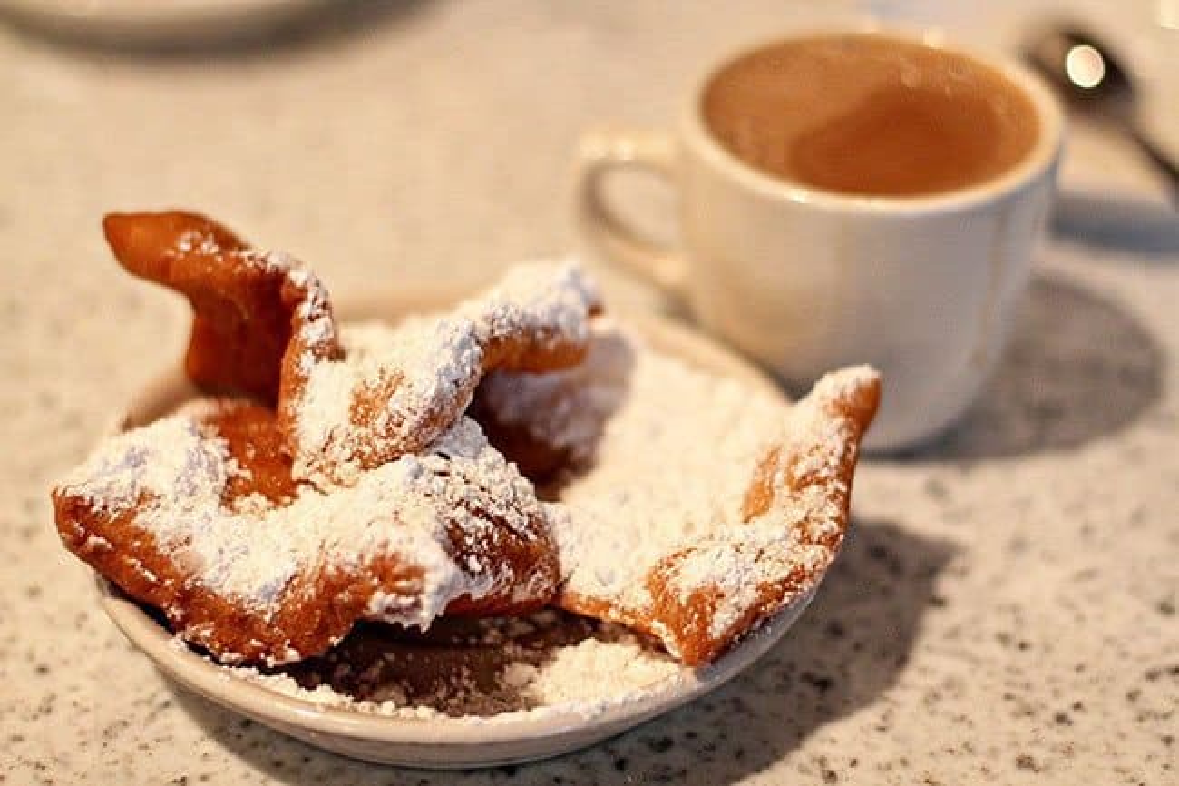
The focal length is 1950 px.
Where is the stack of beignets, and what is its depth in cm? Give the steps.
Location: (423, 474)
Edges: (104, 445), (844, 496)
Size in pixels = sqrt((844 - 104)**2 + (496 - 445)**2) = 742 px
Actual size ~ 15.2 cm
Distance = focal length * actual size / size in pixels = 1950 * 15.2 / 742 = 39.9 cm
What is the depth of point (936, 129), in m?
0.504
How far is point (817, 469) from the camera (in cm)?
40.9
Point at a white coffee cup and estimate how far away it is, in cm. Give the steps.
Location: (838, 258)
Edges: (577, 207), (1020, 294)
Size in pixels = sqrt((1020 - 577)**2 + (294 - 207)**2) = 451 px
Actual size ~ 11.0 cm
Distance = focal length * actual size / size in pixels = 1950 * 11.0 / 451 = 47.6 cm
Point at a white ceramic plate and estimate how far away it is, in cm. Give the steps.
Location: (436, 730)
Edges: (158, 665), (806, 599)
Size in pixels = sqrt((806 - 158)**2 + (665 - 599)**2) = 651 px
Actual size ~ 12.4 cm
Distance = focal length * actual size / size in pixels = 1950 * 12.4 / 651 = 37.1 cm
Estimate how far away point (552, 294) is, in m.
0.437
